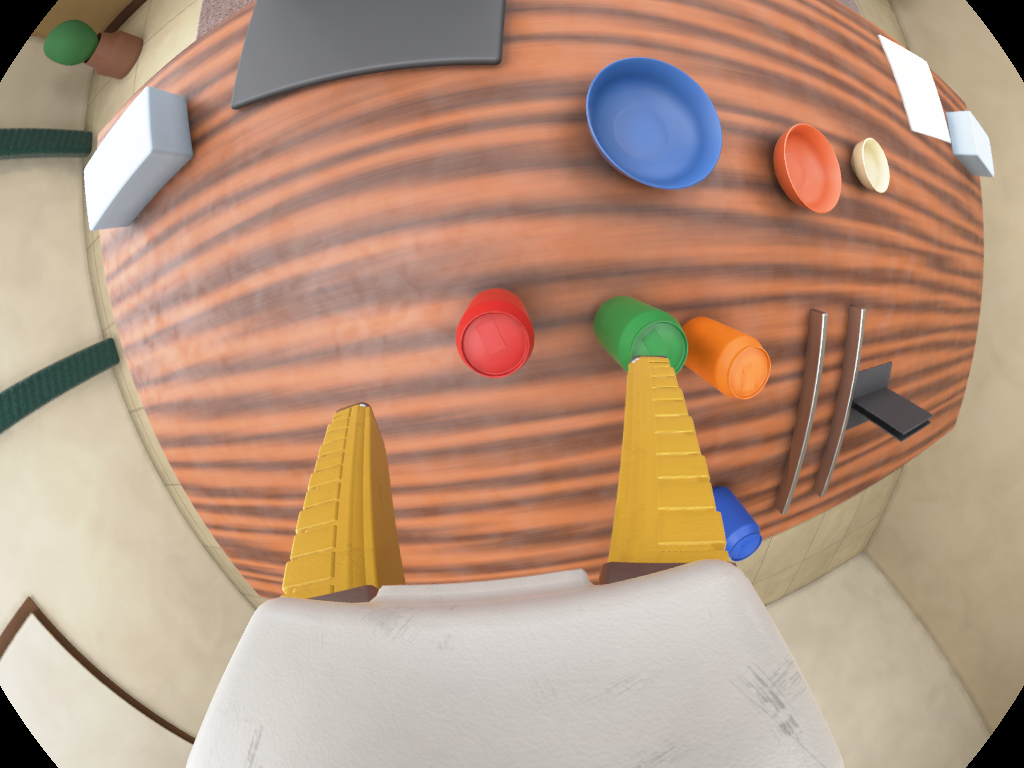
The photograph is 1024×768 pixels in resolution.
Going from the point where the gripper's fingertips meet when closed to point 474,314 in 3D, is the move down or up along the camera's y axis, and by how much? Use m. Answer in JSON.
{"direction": "up", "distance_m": 0.060}

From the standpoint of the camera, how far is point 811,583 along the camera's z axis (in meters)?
1.969

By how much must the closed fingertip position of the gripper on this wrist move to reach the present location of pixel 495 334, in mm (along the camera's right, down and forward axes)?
(-6, -46, 84)

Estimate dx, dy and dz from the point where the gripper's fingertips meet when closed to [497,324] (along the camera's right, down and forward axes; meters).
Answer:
(-0.005, -0.053, 0.083)

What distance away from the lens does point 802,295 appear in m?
0.349

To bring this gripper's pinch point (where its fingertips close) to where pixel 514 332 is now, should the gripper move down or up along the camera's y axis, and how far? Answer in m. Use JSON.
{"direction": "up", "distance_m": 0.047}

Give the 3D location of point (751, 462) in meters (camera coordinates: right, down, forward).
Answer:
(0.355, 0.116, 0.440)

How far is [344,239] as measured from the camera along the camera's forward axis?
31.9 cm

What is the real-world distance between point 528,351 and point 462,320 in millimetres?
54

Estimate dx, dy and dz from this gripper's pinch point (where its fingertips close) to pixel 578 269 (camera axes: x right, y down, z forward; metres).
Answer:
(0.071, -0.124, 0.172)

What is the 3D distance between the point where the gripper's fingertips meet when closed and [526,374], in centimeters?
21.3

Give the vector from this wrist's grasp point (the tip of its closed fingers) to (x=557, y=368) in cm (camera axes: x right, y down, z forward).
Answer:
(5.4, -2.7, 21.0)

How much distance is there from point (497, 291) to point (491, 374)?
8.7 cm

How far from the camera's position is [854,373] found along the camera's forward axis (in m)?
0.362

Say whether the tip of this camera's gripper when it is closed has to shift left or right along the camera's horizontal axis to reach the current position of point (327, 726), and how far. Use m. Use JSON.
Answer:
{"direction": "left", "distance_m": 0.017}

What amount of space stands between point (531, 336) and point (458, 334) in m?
0.054

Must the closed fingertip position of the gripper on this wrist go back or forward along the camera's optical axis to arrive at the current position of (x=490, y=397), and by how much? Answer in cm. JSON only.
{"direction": "forward", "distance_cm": 22.0}

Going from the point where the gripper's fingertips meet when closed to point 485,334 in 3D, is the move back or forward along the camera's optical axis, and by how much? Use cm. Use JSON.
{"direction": "forward", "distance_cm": 8.4}

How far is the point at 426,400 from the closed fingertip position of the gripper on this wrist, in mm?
237

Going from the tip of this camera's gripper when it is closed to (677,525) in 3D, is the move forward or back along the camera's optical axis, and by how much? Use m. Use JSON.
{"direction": "back", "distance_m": 0.105}
